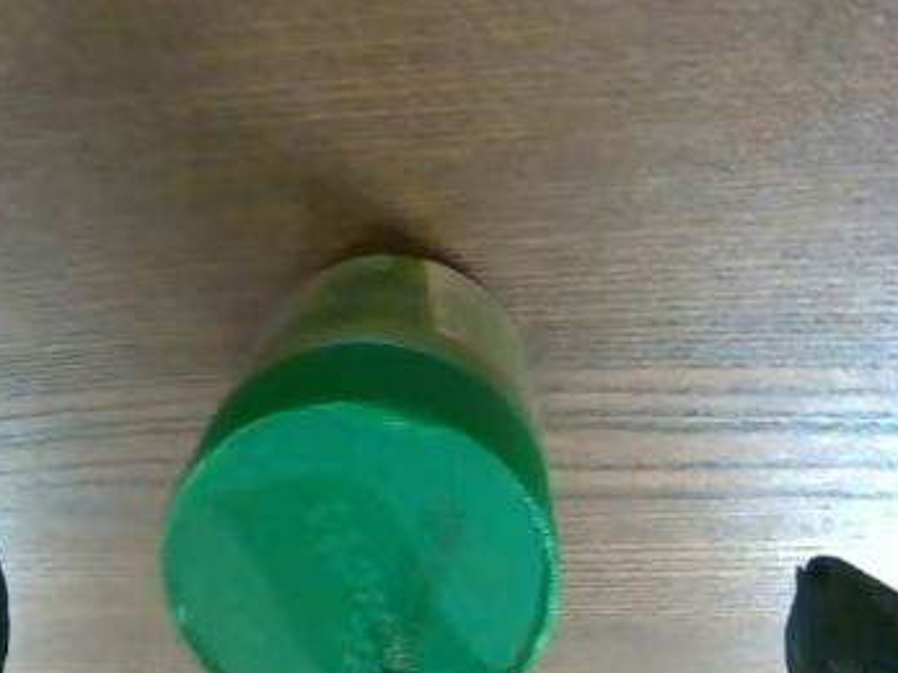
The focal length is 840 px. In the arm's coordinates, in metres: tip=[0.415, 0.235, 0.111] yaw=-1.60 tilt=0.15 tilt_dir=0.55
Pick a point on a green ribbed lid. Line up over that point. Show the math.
Green ribbed lid: pixel (358, 531)
Going straight down, the gripper lands at: (394, 454)
Gap right in the image ~ -0.006 m
Gap up in the image ~ -0.013 m
Image right, in the arm's axes = (cos(yaw), sin(yaw)) = (cos(-1.60), sin(-1.60)) = (-0.029, -1.000)
Image up, in the arm's axes = (-sin(yaw), cos(yaw)) = (1.000, -0.029)
Move = gap right * image right + gap up * image up = -0.006 * (-0.029, -1.000) + (-0.013) * (1.000, -0.029) = (-0.013, 0.006) m
Goal = tip + move = (0.415, 0.235) + (-0.013, 0.006) = (0.402, 0.241) m
Distance to move = sqrt((-0.013)**2 + 0.006**2) = 0.014 m
Lined up to begin with (within 0.02 m)? 0.014 < 0.02, so yes
